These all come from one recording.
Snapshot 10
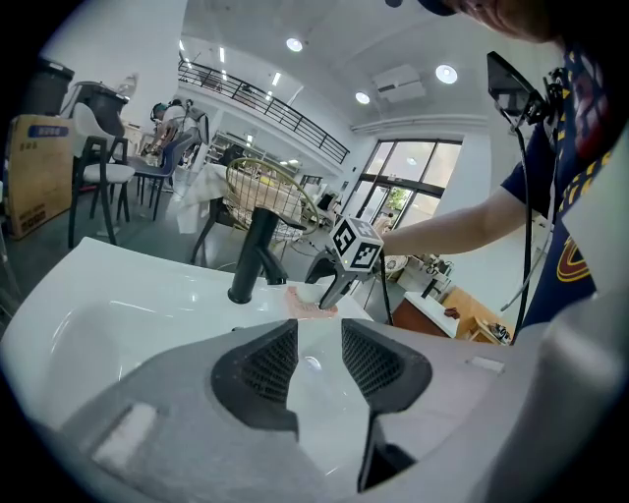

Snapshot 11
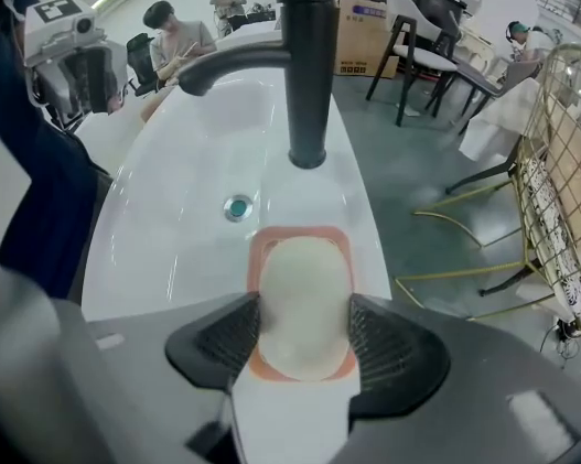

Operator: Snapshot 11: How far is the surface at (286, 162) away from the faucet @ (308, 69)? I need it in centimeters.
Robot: 11 cm
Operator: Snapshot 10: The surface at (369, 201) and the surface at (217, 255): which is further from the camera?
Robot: The surface at (369, 201)
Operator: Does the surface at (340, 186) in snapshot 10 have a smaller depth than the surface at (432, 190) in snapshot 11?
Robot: No
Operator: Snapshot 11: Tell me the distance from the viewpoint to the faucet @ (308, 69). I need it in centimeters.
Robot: 9 cm
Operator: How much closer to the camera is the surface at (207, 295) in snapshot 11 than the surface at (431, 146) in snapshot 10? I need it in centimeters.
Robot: 317 cm
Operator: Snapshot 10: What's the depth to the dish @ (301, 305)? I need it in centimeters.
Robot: 32 cm
